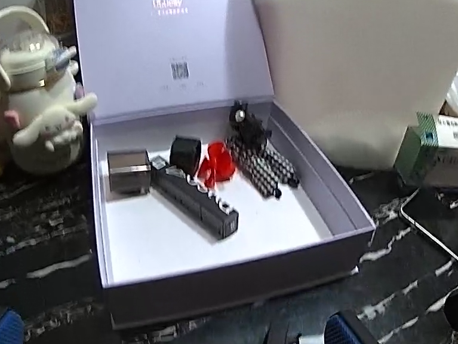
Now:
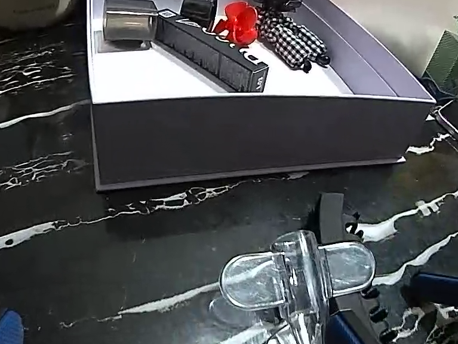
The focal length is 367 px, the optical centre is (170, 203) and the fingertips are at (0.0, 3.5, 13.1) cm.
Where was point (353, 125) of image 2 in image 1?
[300, 265]
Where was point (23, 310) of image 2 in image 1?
out of view
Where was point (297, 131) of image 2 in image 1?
[252, 279]
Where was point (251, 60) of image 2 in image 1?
[224, 209]
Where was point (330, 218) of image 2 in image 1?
[274, 342]
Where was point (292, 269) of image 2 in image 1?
out of view
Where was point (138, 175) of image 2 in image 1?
[140, 317]
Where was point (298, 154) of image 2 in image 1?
[260, 289]
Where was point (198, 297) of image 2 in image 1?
out of view
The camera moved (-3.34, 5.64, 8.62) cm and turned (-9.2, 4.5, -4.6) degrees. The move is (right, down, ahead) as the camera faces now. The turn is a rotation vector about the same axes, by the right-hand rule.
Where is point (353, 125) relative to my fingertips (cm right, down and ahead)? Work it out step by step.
In image 1: (300, 265)
Lens distortion: too large to triangulate
Estimated depth ≈ 19.9 cm
Right of the camera ≈ 11.1 cm
Down from the camera ≈ -4.7 cm
From the fingertips = (right, down, depth) - fingertips = (11.1, -4.7, 19.9) - (0.0, 3.5, 13.1) = (11.1, -8.2, 6.8) cm
Is that point where the fingertips would close? no
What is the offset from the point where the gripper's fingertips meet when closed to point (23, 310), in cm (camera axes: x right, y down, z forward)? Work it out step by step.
In image 1: out of view, so can't triangulate
Estimated depth ≈ 15.6 cm
Right of the camera ≈ -6.8 cm
Down from the camera ≈ 4.9 cm
From the fingertips = (right, down, depth) - fingertips = (-6.8, 4.9, 15.6) - (0.0, 3.5, 13.1) = (-6.8, 1.4, 2.5) cm
Is that point where the fingertips would close? no
